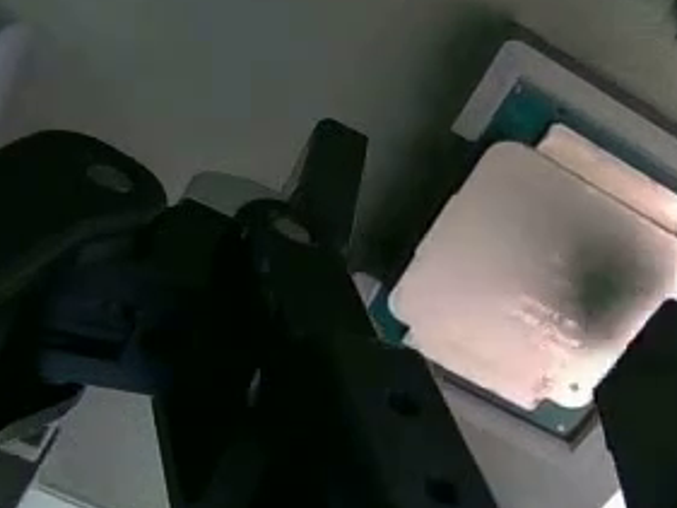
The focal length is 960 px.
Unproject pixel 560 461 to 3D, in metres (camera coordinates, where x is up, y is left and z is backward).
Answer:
(-0.043, -0.046, -0.193)

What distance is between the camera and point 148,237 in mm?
108

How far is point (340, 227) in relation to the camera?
121mm

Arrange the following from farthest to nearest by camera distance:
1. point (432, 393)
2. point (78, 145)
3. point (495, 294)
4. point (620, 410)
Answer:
point (495, 294) > point (620, 410) > point (78, 145) > point (432, 393)

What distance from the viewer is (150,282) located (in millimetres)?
105

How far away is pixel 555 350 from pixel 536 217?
0.026m

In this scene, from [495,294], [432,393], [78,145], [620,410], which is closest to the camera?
[432,393]

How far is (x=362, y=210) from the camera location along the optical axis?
0.173m

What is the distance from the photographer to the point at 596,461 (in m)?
0.192

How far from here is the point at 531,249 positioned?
15.7 centimetres

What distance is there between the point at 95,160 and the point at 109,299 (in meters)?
0.017

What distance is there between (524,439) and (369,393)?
0.101 m

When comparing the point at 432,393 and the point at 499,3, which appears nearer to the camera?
the point at 432,393

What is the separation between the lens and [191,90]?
0.167 metres

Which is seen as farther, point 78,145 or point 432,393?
point 78,145

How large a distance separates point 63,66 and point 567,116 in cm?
8.5

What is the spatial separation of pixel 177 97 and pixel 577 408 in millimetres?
91

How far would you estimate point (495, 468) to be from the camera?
0.195m

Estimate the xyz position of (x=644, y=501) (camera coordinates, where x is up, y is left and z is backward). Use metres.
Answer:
(-0.034, -0.042, -0.125)

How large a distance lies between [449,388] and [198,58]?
0.238 feet

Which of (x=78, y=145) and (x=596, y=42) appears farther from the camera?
(x=596, y=42)

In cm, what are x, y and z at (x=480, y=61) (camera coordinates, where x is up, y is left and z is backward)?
(3.2, -2.4, -15.8)

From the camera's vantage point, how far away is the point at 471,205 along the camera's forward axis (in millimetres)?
155
